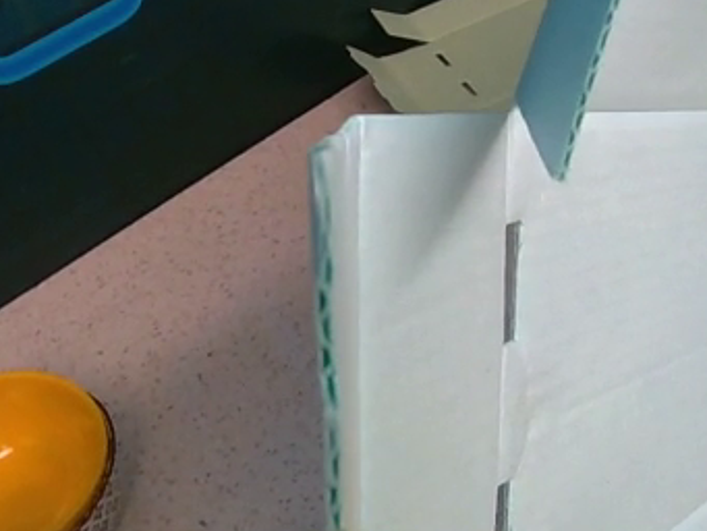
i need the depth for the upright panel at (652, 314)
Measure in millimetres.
Approx. 167 millimeters
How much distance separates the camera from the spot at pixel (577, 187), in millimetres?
Approx. 140 millimeters
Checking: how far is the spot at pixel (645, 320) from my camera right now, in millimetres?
Approx. 166 millimeters
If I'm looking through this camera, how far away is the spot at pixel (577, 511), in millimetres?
Approx. 156 millimeters
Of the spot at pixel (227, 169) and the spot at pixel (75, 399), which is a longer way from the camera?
The spot at pixel (227, 169)
